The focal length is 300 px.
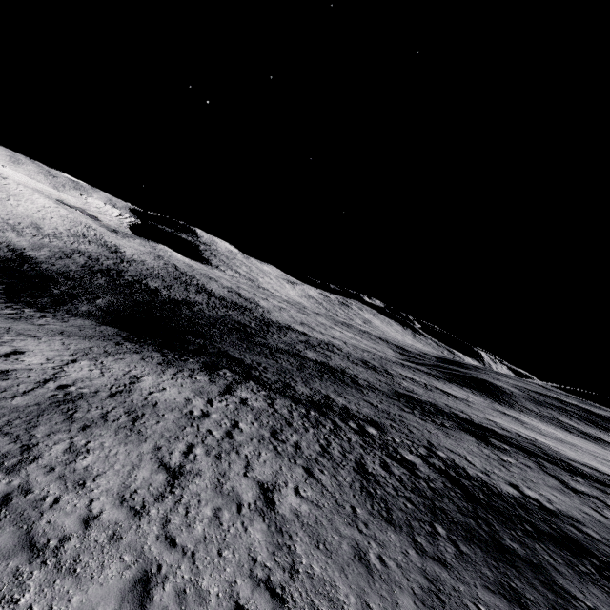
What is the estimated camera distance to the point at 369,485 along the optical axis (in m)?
13.3

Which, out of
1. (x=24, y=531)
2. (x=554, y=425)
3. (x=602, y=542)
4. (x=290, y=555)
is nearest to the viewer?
(x=24, y=531)

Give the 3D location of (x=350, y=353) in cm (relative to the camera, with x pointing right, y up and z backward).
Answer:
(942, -1002, -6347)

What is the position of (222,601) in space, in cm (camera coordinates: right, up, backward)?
(-170, -612, -629)

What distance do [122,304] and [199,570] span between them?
52659 mm

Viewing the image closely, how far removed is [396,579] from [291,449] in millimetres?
7011

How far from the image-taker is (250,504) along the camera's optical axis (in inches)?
381

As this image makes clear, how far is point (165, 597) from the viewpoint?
6012mm

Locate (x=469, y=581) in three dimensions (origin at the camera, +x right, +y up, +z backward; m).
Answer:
(4.93, -8.31, -9.15)

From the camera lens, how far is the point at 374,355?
73.0 metres

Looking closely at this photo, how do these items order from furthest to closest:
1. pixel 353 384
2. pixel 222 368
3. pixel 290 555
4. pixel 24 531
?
pixel 353 384, pixel 222 368, pixel 290 555, pixel 24 531

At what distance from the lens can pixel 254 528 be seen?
28.6 feet

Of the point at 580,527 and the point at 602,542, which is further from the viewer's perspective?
the point at 580,527

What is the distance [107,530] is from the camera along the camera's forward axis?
23.3 ft

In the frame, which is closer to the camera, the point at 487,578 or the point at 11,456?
the point at 11,456

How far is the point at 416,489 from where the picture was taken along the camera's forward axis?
1417 cm

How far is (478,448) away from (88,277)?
70.8 m

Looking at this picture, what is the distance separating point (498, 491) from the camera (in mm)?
16109

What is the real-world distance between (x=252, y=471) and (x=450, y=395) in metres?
46.1

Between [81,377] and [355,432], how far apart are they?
16.1 metres

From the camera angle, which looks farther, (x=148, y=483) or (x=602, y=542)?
(x=602, y=542)

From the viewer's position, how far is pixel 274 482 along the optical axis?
448 inches

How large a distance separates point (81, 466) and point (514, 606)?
42.9 ft
